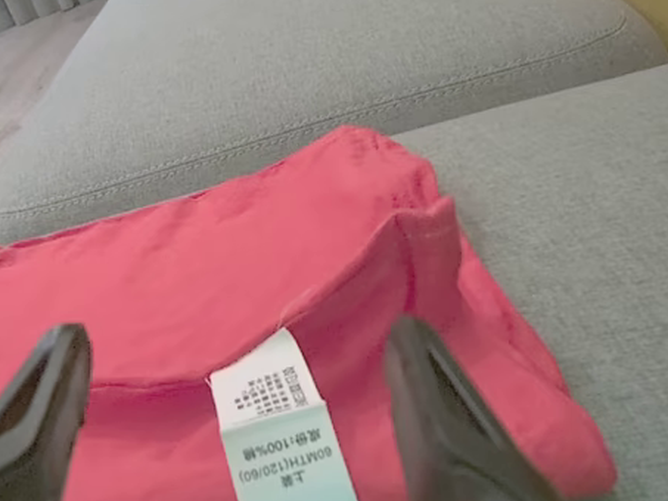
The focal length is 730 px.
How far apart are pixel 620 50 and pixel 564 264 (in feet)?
1.18

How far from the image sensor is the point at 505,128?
1.156 feet

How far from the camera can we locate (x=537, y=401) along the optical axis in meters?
0.17

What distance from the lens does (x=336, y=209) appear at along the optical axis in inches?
10.95

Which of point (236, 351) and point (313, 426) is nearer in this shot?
point (313, 426)

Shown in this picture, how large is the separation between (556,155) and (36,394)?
0.26 m

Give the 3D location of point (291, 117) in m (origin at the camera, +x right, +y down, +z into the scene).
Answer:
(-0.032, -0.097, 0.534)

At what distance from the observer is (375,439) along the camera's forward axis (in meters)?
0.18

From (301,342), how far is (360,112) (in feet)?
1.17

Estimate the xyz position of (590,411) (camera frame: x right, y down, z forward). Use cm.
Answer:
(6.2, 4.0, 18.6)

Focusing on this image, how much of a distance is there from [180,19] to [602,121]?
0.53m

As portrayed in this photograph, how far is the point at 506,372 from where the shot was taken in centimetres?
18.3

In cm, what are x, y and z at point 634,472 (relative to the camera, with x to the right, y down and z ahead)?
(6.6, 5.0, 17.0)

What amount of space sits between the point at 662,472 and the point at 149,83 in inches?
21.17

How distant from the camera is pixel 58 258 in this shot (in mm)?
330

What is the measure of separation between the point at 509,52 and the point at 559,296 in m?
0.35

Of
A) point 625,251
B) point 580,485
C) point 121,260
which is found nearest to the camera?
point 580,485

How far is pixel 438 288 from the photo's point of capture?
0.662ft

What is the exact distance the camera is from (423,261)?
0.20 m

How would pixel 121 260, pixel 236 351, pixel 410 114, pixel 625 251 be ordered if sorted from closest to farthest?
pixel 236 351 → pixel 625 251 → pixel 121 260 → pixel 410 114

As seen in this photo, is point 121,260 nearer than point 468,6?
Yes

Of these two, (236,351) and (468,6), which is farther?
(468,6)

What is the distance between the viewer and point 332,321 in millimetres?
199
